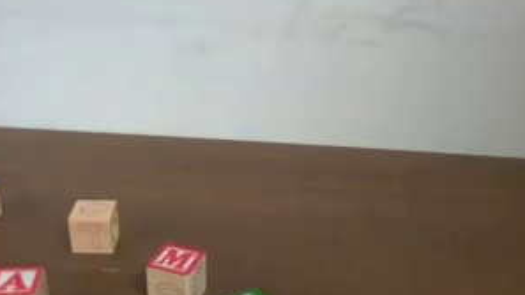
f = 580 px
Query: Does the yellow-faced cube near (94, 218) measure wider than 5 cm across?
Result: no
